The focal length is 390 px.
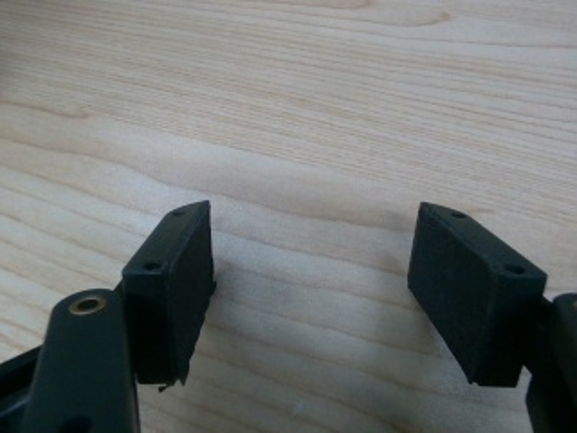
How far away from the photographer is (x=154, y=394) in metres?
0.098

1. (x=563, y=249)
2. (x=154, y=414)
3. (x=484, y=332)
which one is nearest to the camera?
(x=484, y=332)

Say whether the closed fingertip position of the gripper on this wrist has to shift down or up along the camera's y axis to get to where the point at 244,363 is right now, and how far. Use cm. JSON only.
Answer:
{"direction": "down", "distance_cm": 3.2}

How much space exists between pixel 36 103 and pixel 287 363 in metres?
0.135

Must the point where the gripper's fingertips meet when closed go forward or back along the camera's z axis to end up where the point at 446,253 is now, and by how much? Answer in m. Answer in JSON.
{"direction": "back", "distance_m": 0.031}

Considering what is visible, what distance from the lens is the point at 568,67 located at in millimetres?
158

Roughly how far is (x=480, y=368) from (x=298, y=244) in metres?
0.060

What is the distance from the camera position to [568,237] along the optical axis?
12.1 cm

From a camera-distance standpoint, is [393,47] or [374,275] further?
[393,47]

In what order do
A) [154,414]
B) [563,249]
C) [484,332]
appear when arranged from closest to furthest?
[484,332] → [154,414] → [563,249]

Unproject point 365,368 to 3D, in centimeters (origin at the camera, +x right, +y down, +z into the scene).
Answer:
(2.0, 3.9, 10.2)

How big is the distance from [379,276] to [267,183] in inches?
1.83

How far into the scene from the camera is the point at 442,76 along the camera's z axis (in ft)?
0.510

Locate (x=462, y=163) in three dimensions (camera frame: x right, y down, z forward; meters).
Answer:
(0.059, -0.018, 0.135)

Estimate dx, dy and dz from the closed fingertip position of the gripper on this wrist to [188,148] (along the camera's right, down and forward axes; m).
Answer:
(-0.040, -0.030, 0.024)

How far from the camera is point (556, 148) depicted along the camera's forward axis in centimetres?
13.8

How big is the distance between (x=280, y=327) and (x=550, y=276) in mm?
80

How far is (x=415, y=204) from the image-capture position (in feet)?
0.416

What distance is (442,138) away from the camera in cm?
14.0

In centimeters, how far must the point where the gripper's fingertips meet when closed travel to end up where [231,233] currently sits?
2.4

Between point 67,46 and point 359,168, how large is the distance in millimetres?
136

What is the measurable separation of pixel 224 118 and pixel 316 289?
73 millimetres

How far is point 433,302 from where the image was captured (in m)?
0.086

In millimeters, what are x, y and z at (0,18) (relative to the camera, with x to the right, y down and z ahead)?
(-133, -91, 174)

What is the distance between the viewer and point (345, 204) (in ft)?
0.415

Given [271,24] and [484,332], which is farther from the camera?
[271,24]

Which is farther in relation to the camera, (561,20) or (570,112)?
(561,20)
